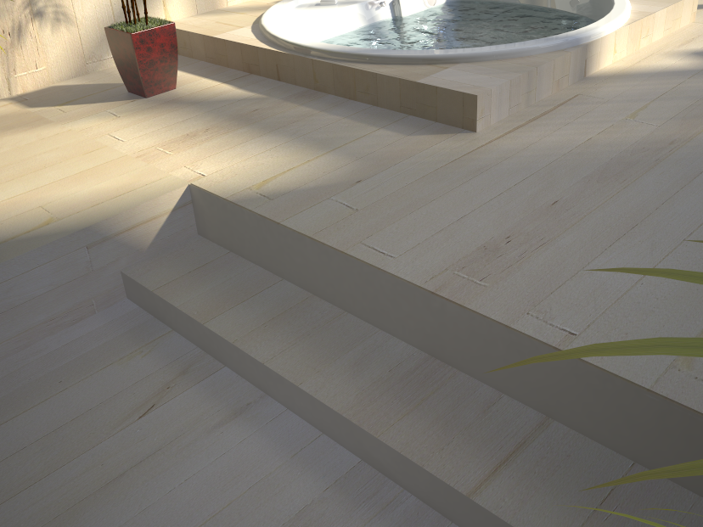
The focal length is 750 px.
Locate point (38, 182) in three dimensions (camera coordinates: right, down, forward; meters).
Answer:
(-0.97, -0.25, 2.28)

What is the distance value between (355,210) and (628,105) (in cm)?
113

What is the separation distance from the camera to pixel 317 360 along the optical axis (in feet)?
5.71

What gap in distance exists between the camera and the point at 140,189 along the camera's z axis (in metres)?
2.19

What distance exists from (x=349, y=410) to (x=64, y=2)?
2404 mm

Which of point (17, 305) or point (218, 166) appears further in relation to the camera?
point (218, 166)

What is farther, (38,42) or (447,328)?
(38,42)

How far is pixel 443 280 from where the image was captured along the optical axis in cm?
168

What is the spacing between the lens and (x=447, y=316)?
5.35ft

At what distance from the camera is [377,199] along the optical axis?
204cm

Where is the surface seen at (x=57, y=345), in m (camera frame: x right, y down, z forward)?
(-0.79, 0.22, 2.00)

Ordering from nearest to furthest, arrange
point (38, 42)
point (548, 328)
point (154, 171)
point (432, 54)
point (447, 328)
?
point (548, 328) → point (447, 328) → point (154, 171) → point (432, 54) → point (38, 42)

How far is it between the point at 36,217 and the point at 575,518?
5.15ft

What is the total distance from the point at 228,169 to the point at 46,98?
1191 millimetres

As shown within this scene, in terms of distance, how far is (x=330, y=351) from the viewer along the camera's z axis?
5.78ft

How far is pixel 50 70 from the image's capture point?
10.4 feet

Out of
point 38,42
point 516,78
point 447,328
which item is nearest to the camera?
point 447,328

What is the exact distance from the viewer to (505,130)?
2409 millimetres

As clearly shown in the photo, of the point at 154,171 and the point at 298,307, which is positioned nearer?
the point at 298,307

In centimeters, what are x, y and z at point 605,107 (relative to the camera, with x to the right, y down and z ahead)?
(85, -53, 253)

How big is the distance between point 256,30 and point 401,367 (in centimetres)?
204

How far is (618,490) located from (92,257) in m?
1.43

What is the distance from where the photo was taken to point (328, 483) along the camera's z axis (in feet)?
5.08
